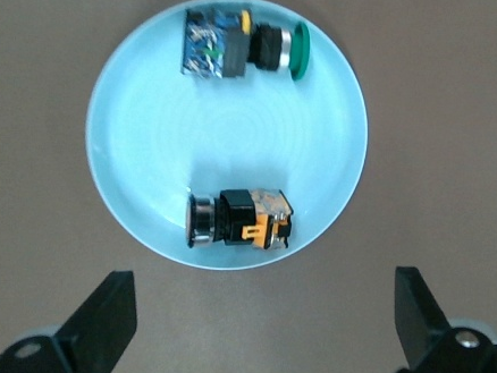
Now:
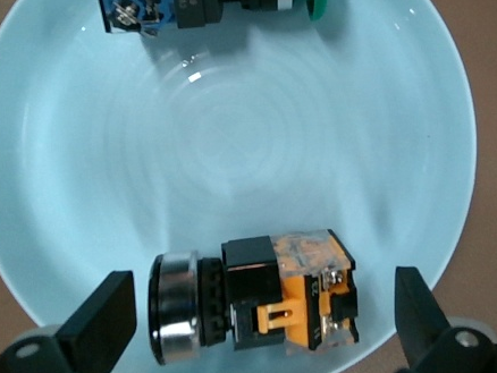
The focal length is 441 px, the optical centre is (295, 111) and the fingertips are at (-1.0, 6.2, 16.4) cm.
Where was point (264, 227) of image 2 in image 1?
[244, 183]
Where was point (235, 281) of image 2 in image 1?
[233, 213]
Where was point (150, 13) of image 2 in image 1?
[206, 66]
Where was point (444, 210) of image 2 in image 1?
[342, 187]
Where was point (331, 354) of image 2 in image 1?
[273, 252]
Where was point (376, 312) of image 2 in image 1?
[297, 234]
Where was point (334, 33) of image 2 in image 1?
[302, 84]
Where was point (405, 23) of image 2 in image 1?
[341, 85]
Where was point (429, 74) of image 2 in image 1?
[348, 114]
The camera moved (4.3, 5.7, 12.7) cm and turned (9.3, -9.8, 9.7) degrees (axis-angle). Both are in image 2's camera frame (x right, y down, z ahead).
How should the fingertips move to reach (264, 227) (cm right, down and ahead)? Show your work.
Same point in image 1: (244, 183)
Lens distortion: small
Corrected for the turn = (244, 183) rotated by (-9.3, 9.8, -9.7) degrees = (339, 260)
Shift in x = 339 − 264 = 75 px
Pixels from centre = 339 − 295 = 44 px
Depth = (focal length × move right − pixels from centre × move ahead) / shift = (441 × 4.3 − 44 × 12.7) / 75 = (1896.3 − 558.8) / 75 = 1337.5 / 75 = 17.8 cm
Right of the camera = (x − centre x) × depth / focal length = (264 − 295) × 17.8 / 441 = -1.3 cm
Down from the camera = (y − centre y) × depth / focal length = (227 − 111) × 17.8 / 441 = 4.7 cm
From the fingertips = (right, down, depth) − fingertips = (-1.3, 4.7, 17.8) − (-1.0, 6.2, 16.4) = (-0.3, -1.5, 1.4) cm
If I closed now, would that point be between the fingertips? no
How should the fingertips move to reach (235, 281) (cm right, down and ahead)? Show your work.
Same point in image 1: (233, 213)
Lens distortion: small
Corrected for the turn = (233, 213) rotated by (-9.3, 9.8, -9.7) degrees = (333, 294)
Shift in x = 333 − 235 = 98 px
Pixels from centre = 333 − 295 = 38 px
Depth = (focal length × move right − pixels from centre × move ahead) / shift = (441 × 4.3 − 38 × 12.7) / 98 = (1896.3 − 482.6) / 98 = 1413.7 / 98 = 14.4 cm
Right of the camera = (x − centre x) × depth / focal length = (235 − 295) × 14.4 / 441 = -2.0 cm
Down from the camera = (y − centre y) × depth / focal length = (281 − 111) × 14.4 / 441 = 5.6 cm
From the fingertips = (right, down, depth) − fingertips = (-2.0, 5.6, 14.4) − (-1.0, 6.2, 16.4) = (-1.0, -0.6, -2.0) cm
If I closed now, would that point be between the fingertips? yes
